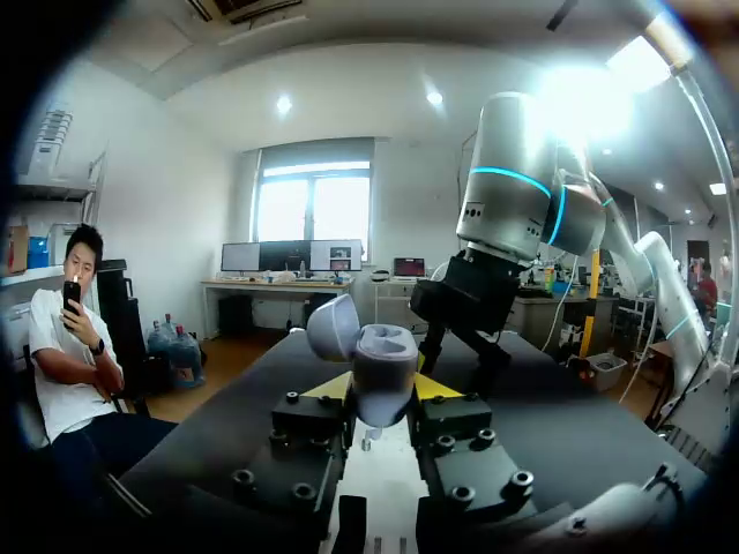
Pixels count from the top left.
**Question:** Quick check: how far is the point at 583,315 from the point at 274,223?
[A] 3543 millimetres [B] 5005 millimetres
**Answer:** A

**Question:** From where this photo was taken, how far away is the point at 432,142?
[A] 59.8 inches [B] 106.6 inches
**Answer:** B

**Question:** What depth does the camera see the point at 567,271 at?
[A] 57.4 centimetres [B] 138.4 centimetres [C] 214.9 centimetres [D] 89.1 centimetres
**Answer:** C

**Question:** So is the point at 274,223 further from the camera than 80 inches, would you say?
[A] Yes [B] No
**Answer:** A

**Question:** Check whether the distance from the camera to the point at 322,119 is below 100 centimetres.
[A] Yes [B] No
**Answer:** B

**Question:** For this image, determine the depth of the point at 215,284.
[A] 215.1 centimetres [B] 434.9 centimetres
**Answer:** A

